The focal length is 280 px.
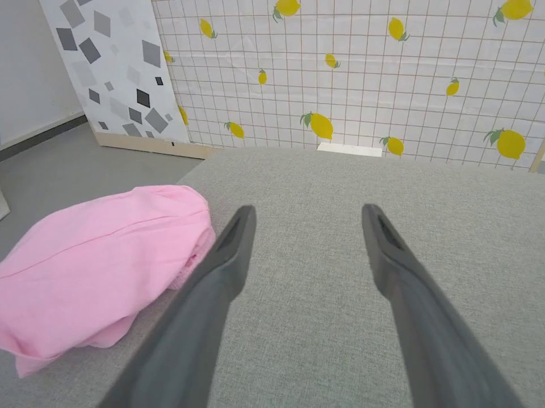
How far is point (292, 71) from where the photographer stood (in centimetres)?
87.7

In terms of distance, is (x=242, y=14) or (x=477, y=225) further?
(x=242, y=14)

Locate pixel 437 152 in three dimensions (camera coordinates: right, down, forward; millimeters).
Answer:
(538, -169, 856)

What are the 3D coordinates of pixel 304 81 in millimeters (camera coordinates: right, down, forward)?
(101, -399, 883)

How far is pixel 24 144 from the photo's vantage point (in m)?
1.472

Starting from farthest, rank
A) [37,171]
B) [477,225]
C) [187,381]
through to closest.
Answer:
[37,171], [477,225], [187,381]

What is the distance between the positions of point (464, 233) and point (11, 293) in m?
0.395

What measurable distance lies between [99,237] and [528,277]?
0.371 metres

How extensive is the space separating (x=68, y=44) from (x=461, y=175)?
142.1 cm

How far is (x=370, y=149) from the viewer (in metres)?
0.921

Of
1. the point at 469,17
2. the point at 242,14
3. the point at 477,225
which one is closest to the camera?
the point at 477,225

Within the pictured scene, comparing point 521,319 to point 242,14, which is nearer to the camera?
point 521,319

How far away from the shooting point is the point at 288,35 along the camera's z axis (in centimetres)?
81.6

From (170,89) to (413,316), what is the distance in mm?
1186

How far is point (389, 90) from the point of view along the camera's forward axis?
0.803 m

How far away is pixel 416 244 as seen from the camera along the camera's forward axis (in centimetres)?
27.4

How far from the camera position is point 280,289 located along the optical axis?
0.828 feet

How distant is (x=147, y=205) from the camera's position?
0.850 feet

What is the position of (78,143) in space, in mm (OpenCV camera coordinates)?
(-1006, -315, 1494)

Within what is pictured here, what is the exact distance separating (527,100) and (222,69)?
3.062 ft

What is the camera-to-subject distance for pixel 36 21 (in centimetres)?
134.6

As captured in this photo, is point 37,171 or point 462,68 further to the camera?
point 37,171

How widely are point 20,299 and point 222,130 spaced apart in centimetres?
98.0
